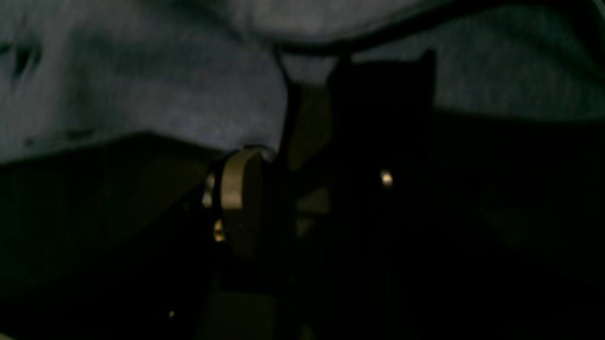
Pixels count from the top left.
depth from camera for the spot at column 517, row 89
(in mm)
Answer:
around 101mm
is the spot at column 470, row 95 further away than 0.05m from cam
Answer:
yes
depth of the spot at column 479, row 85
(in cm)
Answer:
around 10.3cm
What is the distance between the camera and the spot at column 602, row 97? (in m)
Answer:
around 0.096m
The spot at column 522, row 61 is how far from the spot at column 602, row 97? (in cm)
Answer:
around 3.2cm
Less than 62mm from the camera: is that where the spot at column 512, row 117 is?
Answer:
no
